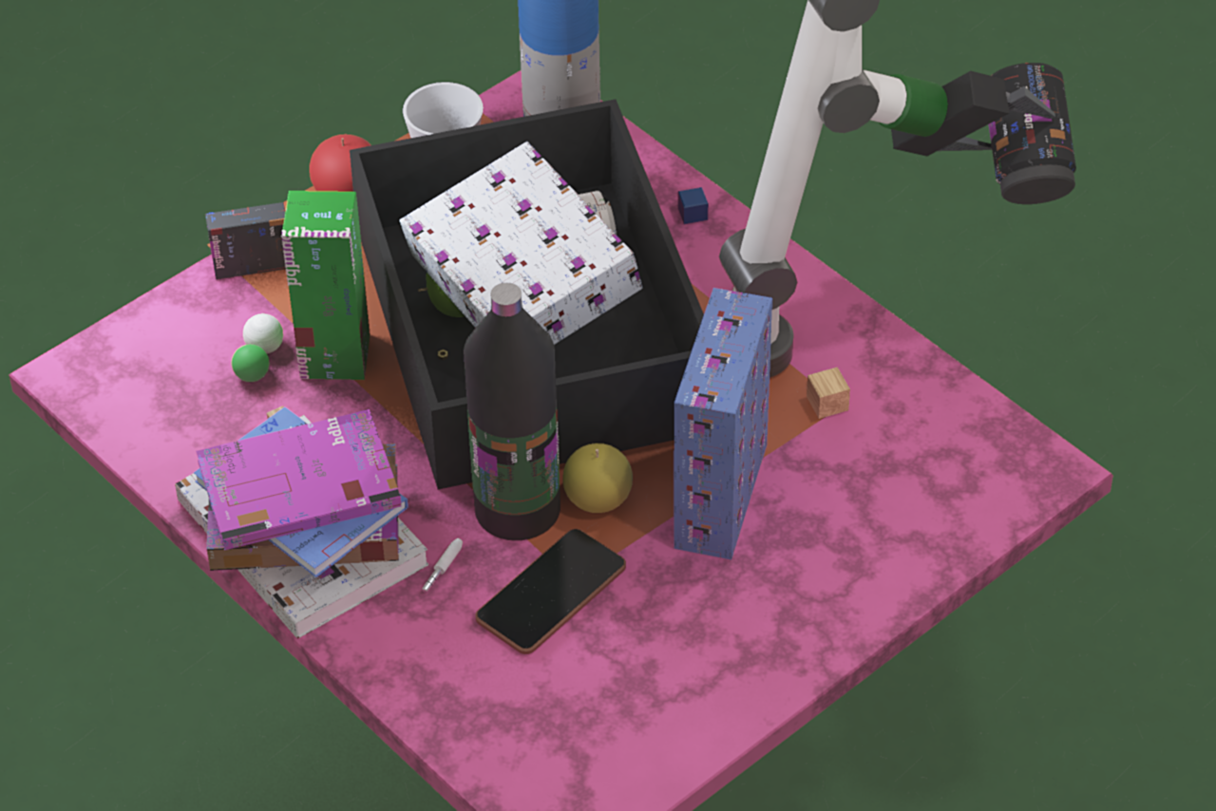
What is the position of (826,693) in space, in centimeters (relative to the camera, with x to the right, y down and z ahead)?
(21.2, 27.9, 297.1)

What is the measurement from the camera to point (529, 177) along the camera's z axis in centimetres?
324.0

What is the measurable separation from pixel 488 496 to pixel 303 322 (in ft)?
0.97

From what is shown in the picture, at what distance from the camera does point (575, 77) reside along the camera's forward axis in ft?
11.15

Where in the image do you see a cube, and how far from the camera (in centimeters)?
(693,205), 339.2 centimeters

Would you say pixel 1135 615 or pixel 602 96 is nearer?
pixel 1135 615

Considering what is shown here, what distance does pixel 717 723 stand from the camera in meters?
2.94

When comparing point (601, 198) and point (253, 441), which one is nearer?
point (253, 441)

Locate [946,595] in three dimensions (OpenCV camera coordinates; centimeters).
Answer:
(33.7, 18.9, 304.6)

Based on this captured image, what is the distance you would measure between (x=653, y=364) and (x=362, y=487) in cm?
32.0

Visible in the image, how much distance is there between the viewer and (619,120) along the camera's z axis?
131.93 inches

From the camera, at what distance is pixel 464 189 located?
10.648 feet

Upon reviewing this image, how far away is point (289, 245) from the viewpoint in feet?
10.21

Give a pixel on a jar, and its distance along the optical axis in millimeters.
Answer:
[1034,140], 3141 millimeters

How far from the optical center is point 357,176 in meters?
3.30

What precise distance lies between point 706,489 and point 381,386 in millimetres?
425

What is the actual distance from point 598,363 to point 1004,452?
44.0cm

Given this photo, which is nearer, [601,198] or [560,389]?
[560,389]

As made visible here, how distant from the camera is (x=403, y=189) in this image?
11.074ft
